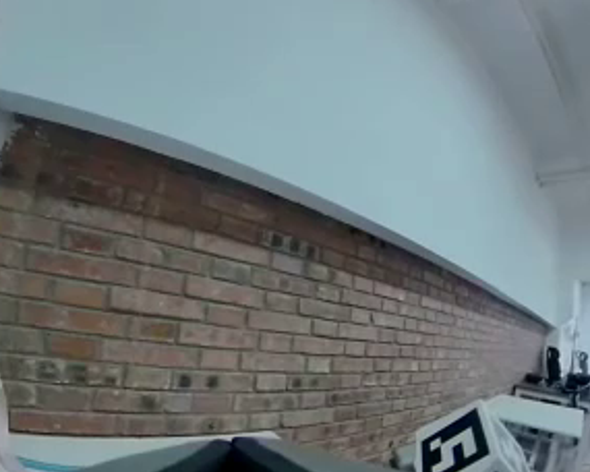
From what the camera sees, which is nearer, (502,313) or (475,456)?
(475,456)

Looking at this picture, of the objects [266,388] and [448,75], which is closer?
[266,388]

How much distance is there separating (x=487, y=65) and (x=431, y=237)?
6.784 feet

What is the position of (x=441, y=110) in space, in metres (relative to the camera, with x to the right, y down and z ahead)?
(0.723, -0.619, 1.500)

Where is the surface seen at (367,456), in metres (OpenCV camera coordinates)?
(0.342, 0.907, 1.125)

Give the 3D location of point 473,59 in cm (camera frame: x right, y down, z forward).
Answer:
(132.9, -132.0, 214.2)

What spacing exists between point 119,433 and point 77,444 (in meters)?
0.107

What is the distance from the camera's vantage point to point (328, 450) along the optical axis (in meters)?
0.975

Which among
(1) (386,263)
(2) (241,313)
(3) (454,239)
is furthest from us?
(3) (454,239)

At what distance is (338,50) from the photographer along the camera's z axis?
39.65 inches

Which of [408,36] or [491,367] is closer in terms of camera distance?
[408,36]

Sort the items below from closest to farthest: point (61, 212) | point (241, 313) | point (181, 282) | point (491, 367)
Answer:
1. point (61, 212)
2. point (181, 282)
3. point (241, 313)
4. point (491, 367)

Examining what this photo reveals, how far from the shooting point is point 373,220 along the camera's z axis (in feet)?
3.281

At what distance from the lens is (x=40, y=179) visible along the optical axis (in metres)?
0.536

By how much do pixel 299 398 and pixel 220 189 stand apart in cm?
68.1

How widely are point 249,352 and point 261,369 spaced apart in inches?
2.70

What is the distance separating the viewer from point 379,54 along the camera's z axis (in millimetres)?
1185

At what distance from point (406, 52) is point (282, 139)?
98.5cm

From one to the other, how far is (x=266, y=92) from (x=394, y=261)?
85.1 cm

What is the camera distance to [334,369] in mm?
1022

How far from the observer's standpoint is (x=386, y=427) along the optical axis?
1210 mm

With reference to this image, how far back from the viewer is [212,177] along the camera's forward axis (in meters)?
0.807

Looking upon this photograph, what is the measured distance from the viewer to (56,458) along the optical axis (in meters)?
0.387
